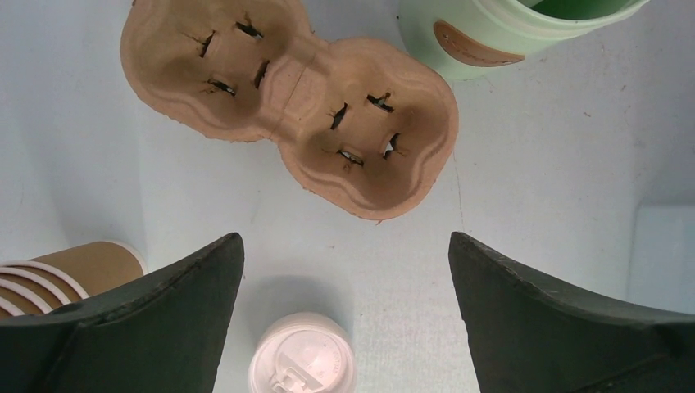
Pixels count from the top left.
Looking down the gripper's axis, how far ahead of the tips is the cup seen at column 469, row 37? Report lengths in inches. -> 4.4 in.
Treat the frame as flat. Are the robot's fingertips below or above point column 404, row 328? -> The robot's fingertips appear above point column 404, row 328 in the frame.
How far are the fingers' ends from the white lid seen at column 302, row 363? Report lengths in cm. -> I'd put it at 21.3 cm.
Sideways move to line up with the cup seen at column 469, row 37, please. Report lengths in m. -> From here, 0.069 m right.
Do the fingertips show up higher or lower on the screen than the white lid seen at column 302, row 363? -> In the photo, the fingertips appear higher than the white lid seen at column 302, row 363.
